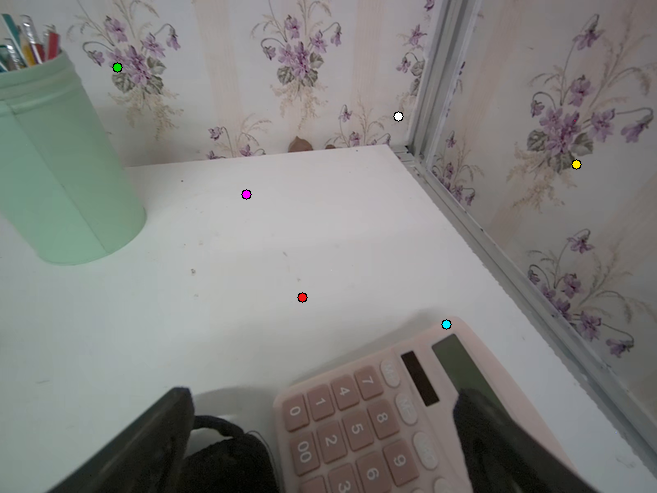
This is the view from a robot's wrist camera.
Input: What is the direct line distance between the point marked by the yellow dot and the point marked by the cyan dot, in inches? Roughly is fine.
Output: 9 in
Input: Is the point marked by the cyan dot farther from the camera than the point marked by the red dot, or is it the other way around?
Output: The point marked by the red dot
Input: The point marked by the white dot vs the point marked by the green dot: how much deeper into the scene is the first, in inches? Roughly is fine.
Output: 5 in
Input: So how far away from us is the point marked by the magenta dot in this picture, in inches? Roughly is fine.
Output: 14 in
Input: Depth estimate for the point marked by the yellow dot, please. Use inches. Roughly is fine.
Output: 12 in
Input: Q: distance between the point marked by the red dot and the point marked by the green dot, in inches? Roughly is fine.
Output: 15 in
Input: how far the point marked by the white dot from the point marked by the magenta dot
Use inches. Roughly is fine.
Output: 12 in
